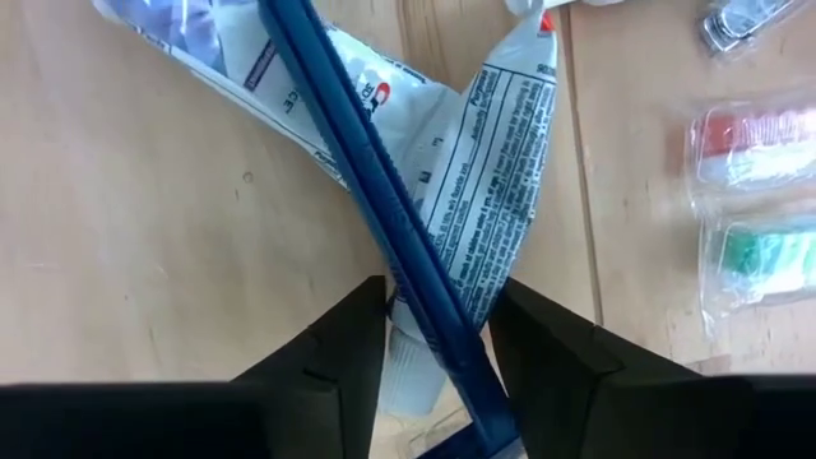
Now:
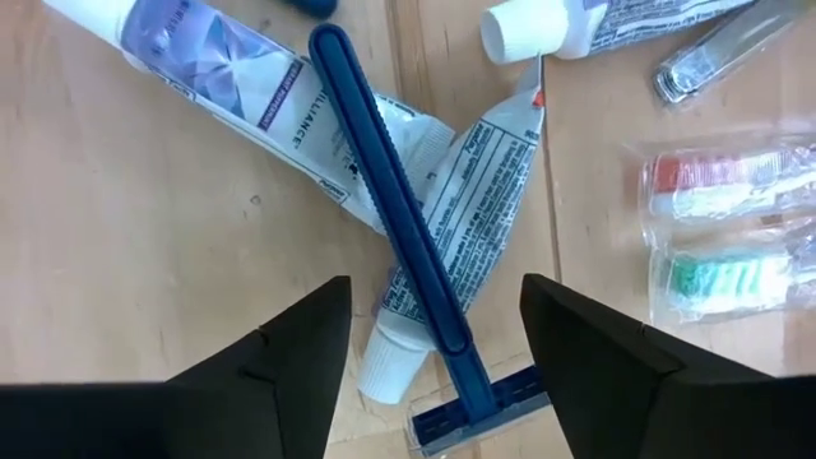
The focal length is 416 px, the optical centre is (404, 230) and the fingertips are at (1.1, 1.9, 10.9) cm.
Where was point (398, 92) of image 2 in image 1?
[405, 55]
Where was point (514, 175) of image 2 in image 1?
[532, 123]
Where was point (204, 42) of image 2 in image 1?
out of view
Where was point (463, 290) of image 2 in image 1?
[489, 270]
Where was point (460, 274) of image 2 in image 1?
[483, 252]
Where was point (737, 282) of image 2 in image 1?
[804, 256]
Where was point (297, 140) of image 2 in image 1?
[289, 104]
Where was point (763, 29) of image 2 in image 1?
out of view
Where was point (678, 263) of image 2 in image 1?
[734, 236]
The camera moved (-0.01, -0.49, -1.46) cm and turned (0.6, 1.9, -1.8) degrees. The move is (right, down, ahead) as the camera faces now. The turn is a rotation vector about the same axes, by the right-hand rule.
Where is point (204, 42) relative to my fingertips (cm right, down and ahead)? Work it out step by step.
Match in image 1: out of view, so can't triangulate
Depth by eye: about 9.3 cm
Right of the camera = (x - centre x) * depth / focal length = (204 - 404) * 9.3 / 416 = -4.5 cm
Down from the camera = (y - centre y) * depth / focal length = (42 - 230) * 9.3 / 416 = -4.2 cm
From the fingertips = (right, down, depth) - fingertips = (-4.5, -4.2, 9.3) - (1.1, 1.9, 10.9) = (-5.6, -6.1, -1.6) cm
Would closing now pinch that exact spot? no
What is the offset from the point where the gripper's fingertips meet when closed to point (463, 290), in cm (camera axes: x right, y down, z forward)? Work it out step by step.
Match in image 1: (489, 270)
Lens distortion: small
With the camera's turn undone = (489, 270) rotated by (-0.6, -1.9, 1.8) degrees = (473, 277)
Parallax in y = 277 - 290 = -13 px
Pixels from centre = 277 - 230 = 47 px
Depth = (focal length * move down - pixels from centre * move ahead) / parallax = (416 * (-0.49) - 47 * (-1.46)) / (-13) = (-203.84 - (-68.62)) / (-13) = -135.22 / (-13) = 10.4 cm
Right of the camera = (x - centre x) * depth / focal length = (463 - 404) * 10.4 / 416 = 1.5 cm
Down from the camera = (y - centre y) * depth / focal length = (290 - 230) * 10.4 / 416 = 1.5 cm
From the fingertips = (right, down, depth) - fingertips = (1.5, 1.5, 10.4) - (1.1, 1.9, 10.9) = (0.4, -0.4, -0.5) cm
Would closing now pinch that exact spot? yes
